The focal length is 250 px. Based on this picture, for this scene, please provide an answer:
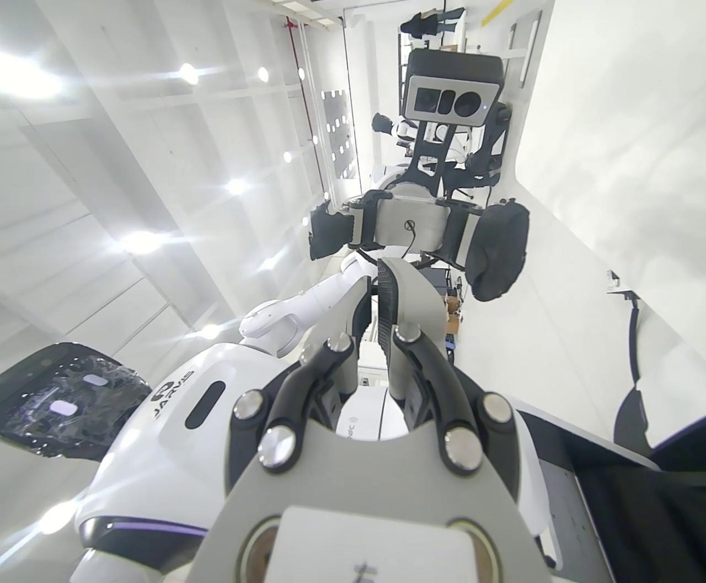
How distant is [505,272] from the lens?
0.146 meters

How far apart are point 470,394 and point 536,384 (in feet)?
6.784

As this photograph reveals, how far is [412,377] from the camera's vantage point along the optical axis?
0.274 feet

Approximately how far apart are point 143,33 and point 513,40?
4629mm

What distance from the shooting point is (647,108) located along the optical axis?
23.9cm

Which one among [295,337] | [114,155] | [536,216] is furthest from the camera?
[114,155]

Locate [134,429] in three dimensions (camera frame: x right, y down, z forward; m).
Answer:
(-0.333, 0.218, 0.341)

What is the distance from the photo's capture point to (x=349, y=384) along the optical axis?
0.090 meters

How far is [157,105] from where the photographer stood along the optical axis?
11.513 ft

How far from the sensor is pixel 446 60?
166mm

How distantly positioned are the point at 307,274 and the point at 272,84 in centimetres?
427.8

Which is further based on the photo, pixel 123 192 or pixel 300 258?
pixel 300 258

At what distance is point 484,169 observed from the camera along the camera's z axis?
2.751m

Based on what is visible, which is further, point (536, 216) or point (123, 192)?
point (123, 192)

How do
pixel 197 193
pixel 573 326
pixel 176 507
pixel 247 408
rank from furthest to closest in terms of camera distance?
1. pixel 197 193
2. pixel 573 326
3. pixel 176 507
4. pixel 247 408

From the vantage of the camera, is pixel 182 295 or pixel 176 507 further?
pixel 182 295

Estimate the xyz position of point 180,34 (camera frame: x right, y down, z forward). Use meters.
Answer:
(-2.878, -3.537, 3.642)

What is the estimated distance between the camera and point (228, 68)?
14.158 feet

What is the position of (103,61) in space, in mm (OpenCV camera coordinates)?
(-3315, -2582, 2976)

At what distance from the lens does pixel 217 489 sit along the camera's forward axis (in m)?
0.309

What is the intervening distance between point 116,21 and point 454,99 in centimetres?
527.7

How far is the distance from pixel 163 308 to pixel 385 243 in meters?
5.087

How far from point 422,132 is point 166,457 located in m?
0.487
